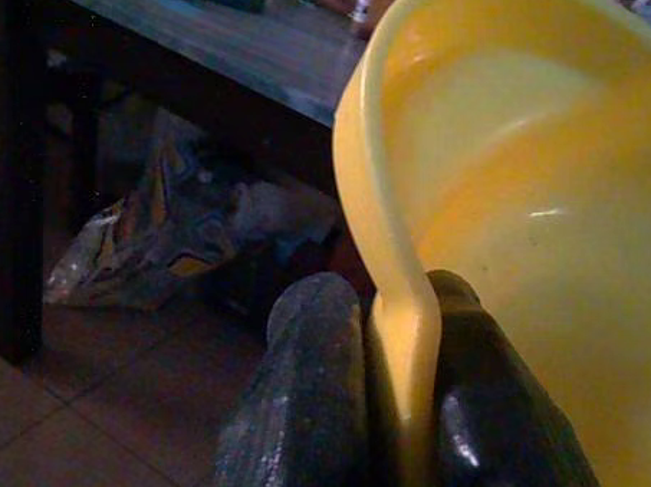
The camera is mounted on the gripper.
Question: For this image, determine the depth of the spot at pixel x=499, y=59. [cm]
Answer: 11.1

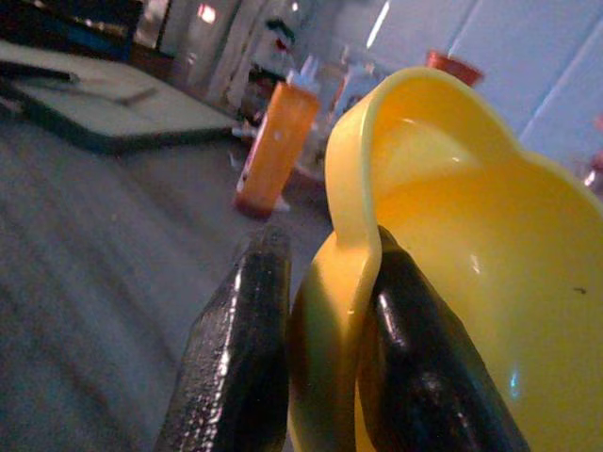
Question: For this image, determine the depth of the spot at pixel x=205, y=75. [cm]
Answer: 101.9

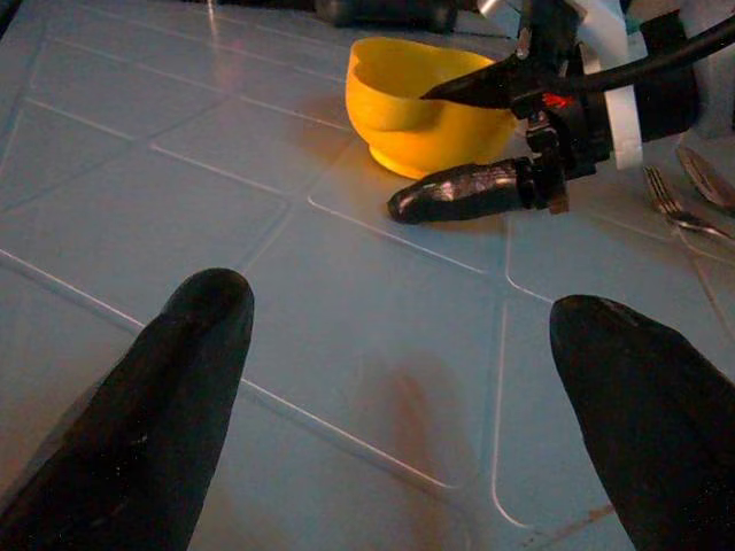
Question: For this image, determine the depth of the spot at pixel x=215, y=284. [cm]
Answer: 8.7

